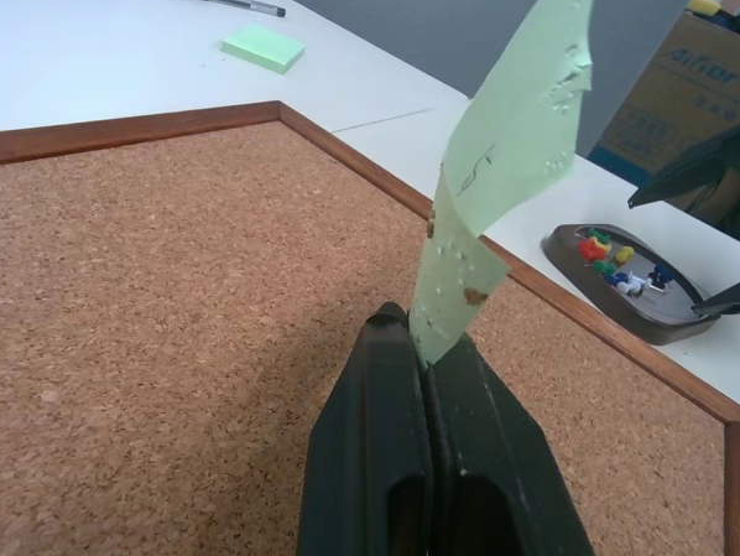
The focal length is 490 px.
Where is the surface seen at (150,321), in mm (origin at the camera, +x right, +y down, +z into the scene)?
(-63, 13, 138)

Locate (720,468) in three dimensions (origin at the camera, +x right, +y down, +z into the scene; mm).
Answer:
(129, 71, 177)

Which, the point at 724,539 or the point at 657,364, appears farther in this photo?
the point at 657,364

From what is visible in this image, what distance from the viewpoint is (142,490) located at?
0.339 feet

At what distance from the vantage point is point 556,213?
1.208ft

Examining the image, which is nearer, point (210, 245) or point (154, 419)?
point (154, 419)

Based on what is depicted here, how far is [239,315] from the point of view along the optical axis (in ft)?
0.501

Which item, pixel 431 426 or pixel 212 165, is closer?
pixel 431 426

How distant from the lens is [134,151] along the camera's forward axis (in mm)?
204

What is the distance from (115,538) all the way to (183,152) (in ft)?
0.542

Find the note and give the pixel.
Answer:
(515, 141)

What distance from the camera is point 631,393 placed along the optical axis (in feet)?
0.636

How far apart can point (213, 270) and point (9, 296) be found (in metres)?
0.057

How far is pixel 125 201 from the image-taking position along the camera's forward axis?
17.6 centimetres

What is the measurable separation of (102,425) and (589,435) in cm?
15.0

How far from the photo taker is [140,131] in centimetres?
21.5

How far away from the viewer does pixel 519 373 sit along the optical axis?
179mm
